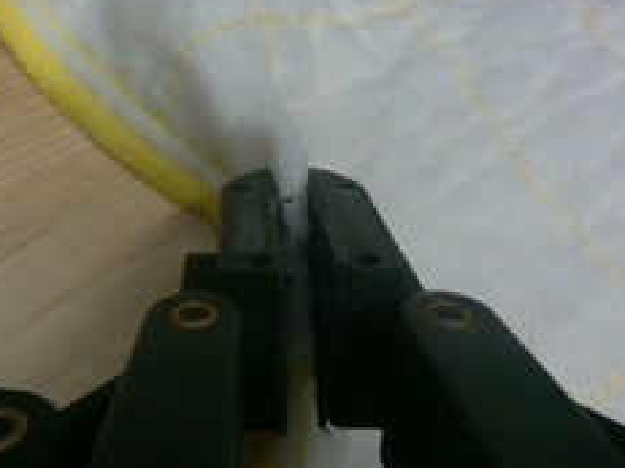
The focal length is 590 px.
Question: Tell me if the white cloth located at (499, 41) is beyond 6 centimetres from the camera.
Answer: yes

Question: Give me the range from the camera to the point at (423, 147). Reply in plain English.
Answer: From where the picture was taken, the point at (423, 147) is about 13.2 centimetres away.

Question: From where this photo was taken, how far away is the point at (198, 315)? Reply in plain English.
Answer: The distance from the camera to the point at (198, 315) is 7.3 centimetres.

Question: I'm wondering how far the point at (423, 147) is from the white cloth located at (499, 41). Reply in plain English.
Answer: Straight-line distance, the white cloth located at (499, 41) to the point at (423, 147): 4.0 centimetres.

Question: Depth to the point at (63, 77), please. Reply in plain English.
Answer: Looking through the camera, the point at (63, 77) is about 10.2 centimetres away.

Question: Guess how far the point at (269, 142) is from the lens. Reply in plain English.
Answer: The camera is separated from the point at (269, 142) by 10.0 centimetres.

Question: What depth does the camera see the point at (28, 420) at? Reply in plain English.
Answer: Relative to the camera, the point at (28, 420) sits at a depth of 5.7 centimetres.

Question: what is distance of the point at (12, 98) to the camera
Reply in plain English.
Answer: The point at (12, 98) lies at roughly 11.4 centimetres from the camera.

